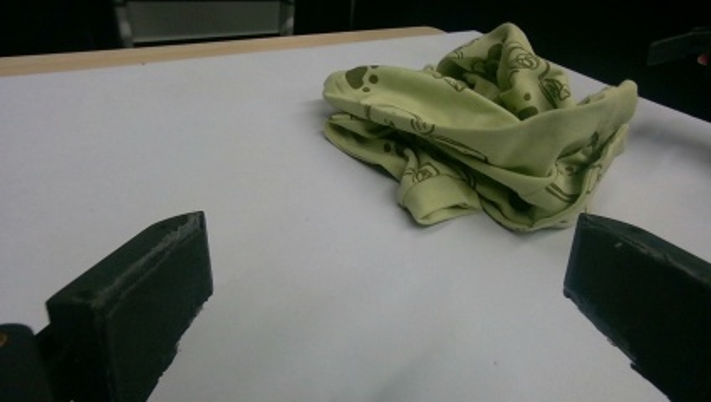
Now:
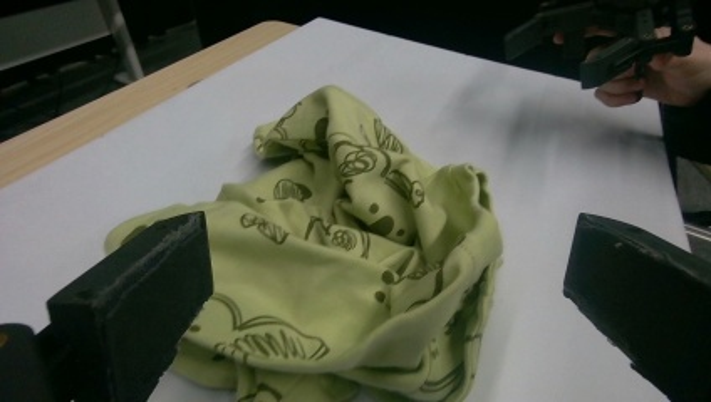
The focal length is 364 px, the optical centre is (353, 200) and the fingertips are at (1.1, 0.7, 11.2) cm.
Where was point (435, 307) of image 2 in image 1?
[581, 109]
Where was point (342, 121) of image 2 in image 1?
[518, 38]
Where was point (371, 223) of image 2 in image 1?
[519, 110]
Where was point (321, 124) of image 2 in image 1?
[493, 48]
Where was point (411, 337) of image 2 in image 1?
[554, 133]
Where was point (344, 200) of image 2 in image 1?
[503, 92]
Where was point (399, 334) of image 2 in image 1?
[547, 126]
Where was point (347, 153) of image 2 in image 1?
[519, 53]
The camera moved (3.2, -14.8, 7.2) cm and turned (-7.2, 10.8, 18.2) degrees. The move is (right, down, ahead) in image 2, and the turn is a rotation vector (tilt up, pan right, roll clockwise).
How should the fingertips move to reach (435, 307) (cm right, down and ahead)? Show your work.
In image 1: (581, 109)
Lens distortion: small
Corrected for the turn = (581, 109) rotated by (7.2, -10.8, -18.2) degrees = (460, 14)
Parallax in y = 14 - 307 = -293 px
Pixels from centre = 14 - 200 = -186 px
Depth = (focal length * move down - pixels from centre * move ahead) / parallax = (364 * (-14.8) - (-186) * 7.2) / (-293) = (-5387.2 - (-1339.2)) / (-293) = -4048 / (-293) = 13.8 cm
Right of the camera = (x - centre x) * depth / focal length = (435 - 353) * 13.8 / 364 = 3.1 cm
Down from the camera = (y - centre y) * depth / focal length = (307 - 200) * 13.8 / 364 = 4.1 cm
From the fingertips = (right, down, depth) - fingertips = (3.1, 4.1, 13.8) - (1.1, 0.7, 11.2) = (2.0, 3.4, 2.6) cm
Between the fingers? no
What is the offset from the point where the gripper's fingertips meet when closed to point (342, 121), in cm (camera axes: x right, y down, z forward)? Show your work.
In image 1: (518, 38)
Lens distortion: small
Corrected for the turn = (518, 38) rotated by (7.2, -10.8, -18.2) degrees = (385, -44)
Parallax in y = -44 - 121 = -165 px
Pixels from centre = -44 - 200 = -244 px
Depth = (focal length * move down - pixels from centre * move ahead) / parallax = (364 * (-14.8) - (-244) * 7.2) / (-165) = (-5387.2 - (-1756.8)) / (-165) = -3630.4 / (-165) = 22.0 cm
Right of the camera = (x - centre x) * depth / focal length = (342 - 353) * 22.0 / 364 = -0.7 cm
Down from the camera = (y - centre y) * depth / focal length = (121 - 200) * 22.0 / 364 = -4.8 cm
From the fingertips = (right, down, depth) - fingertips = (-0.7, -4.8, 22.0) - (1.1, 0.7, 11.2) = (-1.8, -5.5, 10.8) cm
Between the fingers? no
